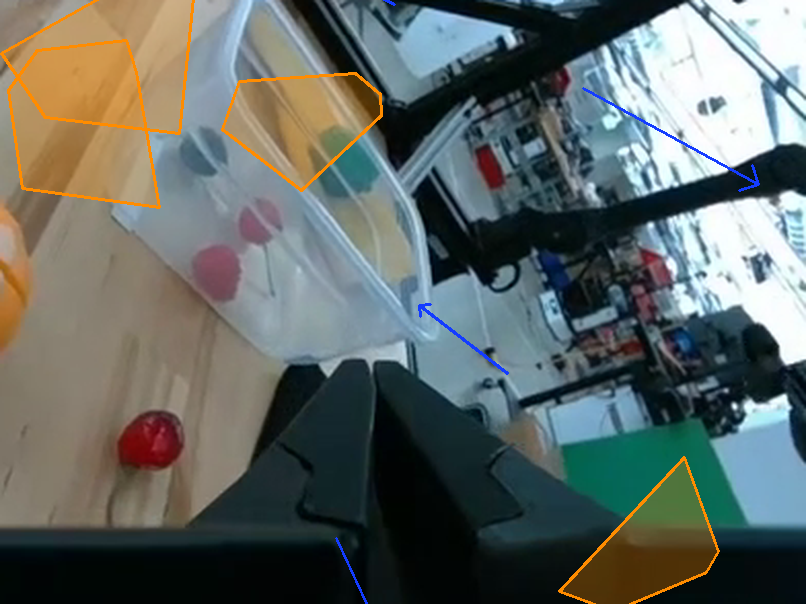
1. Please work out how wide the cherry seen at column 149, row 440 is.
0.9 inches
